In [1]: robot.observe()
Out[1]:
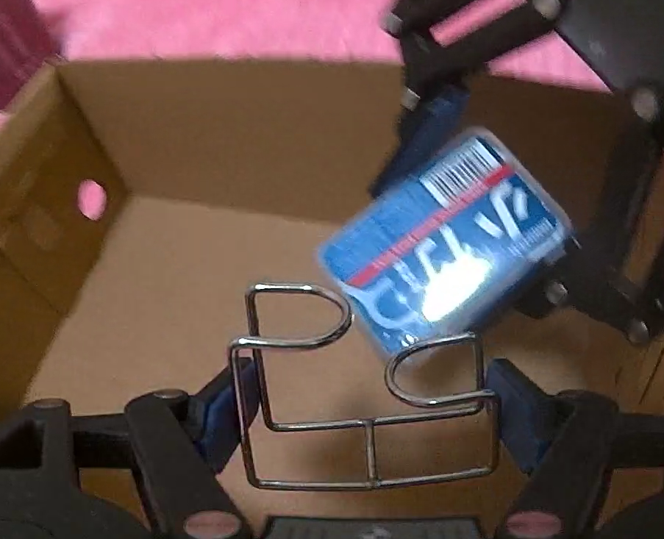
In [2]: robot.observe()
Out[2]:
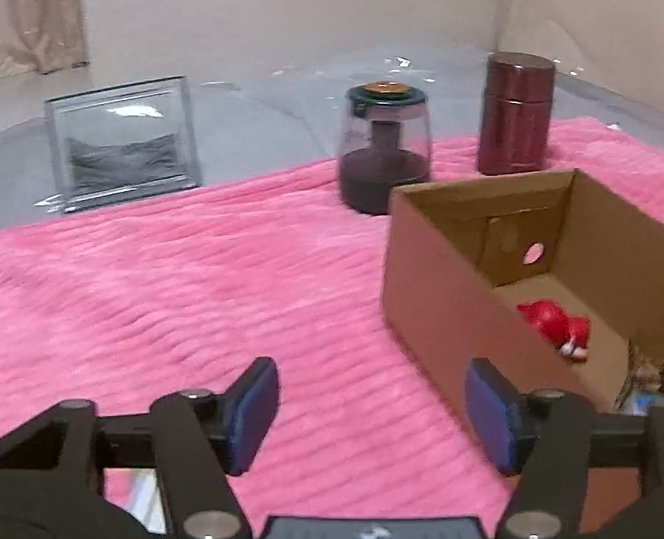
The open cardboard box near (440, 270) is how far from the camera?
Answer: 39.4 centimetres
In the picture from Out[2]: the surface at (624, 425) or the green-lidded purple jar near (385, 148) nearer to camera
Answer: the surface at (624, 425)
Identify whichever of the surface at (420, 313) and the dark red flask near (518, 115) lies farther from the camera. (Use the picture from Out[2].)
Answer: the dark red flask near (518, 115)
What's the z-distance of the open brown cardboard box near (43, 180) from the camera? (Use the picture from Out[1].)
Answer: 30.5 centimetres
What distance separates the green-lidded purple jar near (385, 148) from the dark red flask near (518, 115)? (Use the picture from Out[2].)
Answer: 23.6 centimetres
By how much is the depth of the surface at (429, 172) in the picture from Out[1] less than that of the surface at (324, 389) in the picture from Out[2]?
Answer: 26.4 centimetres
